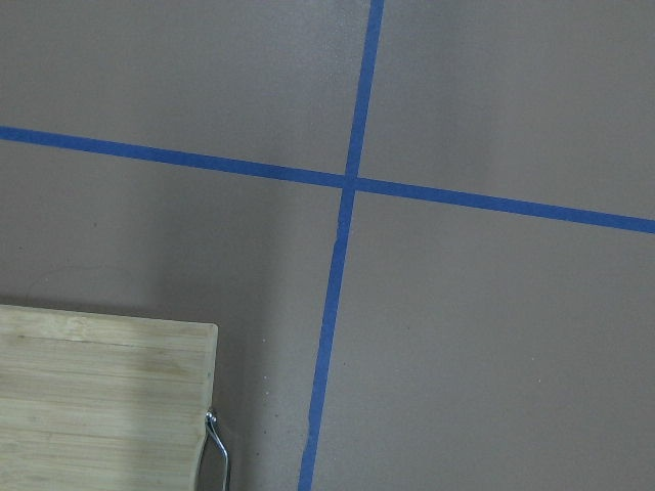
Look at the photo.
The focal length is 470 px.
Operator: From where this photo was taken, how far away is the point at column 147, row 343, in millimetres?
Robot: about 342 mm
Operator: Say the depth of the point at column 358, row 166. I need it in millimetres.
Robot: about 362 mm
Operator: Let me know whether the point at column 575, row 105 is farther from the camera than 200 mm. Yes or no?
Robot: yes
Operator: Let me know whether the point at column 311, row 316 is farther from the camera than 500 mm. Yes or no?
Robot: no
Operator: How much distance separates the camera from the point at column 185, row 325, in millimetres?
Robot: about 344 mm
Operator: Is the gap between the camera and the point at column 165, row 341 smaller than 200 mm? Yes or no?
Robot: no
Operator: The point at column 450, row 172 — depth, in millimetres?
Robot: about 362 mm
